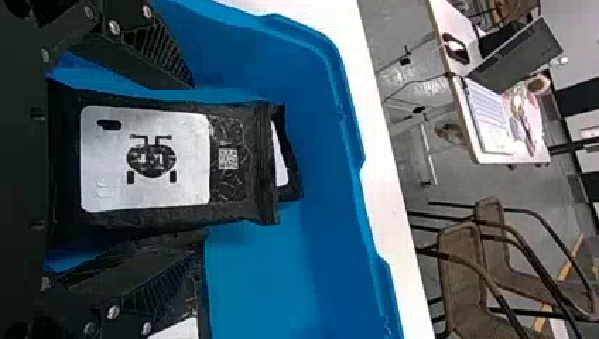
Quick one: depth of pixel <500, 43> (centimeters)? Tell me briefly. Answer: From the viewpoint of this photo, pixel <500, 43> is 115.9 centimeters away.
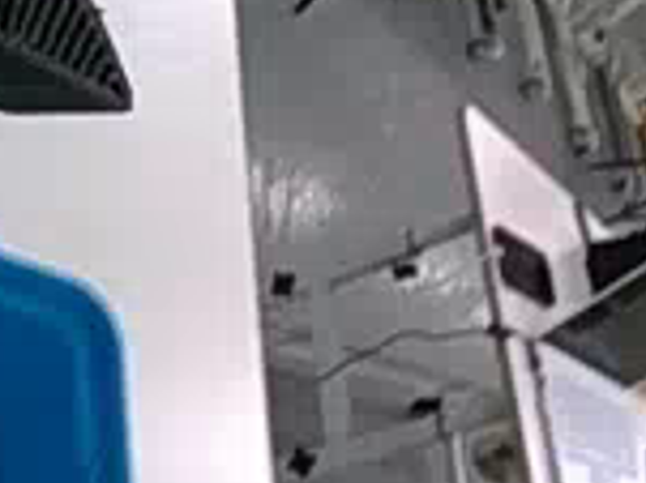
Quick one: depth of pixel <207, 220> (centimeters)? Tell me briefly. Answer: From the viewpoint of this photo, pixel <207, 220> is 54.8 centimeters away.
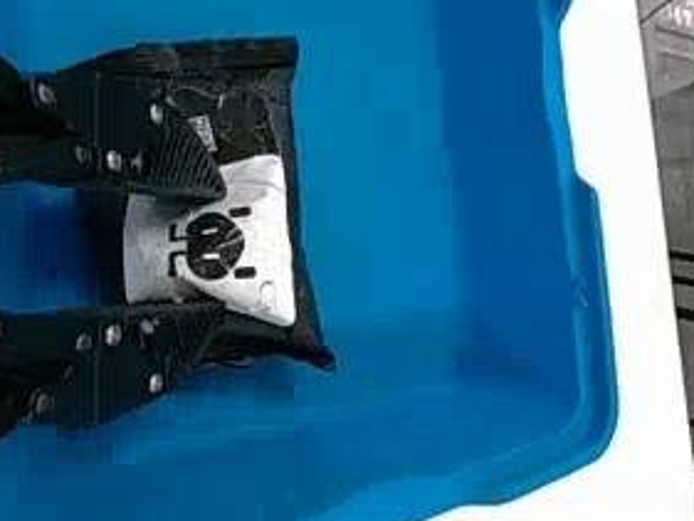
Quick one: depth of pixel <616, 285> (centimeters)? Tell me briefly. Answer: From the viewpoint of this photo, pixel <616, 285> is 34.1 centimeters away.
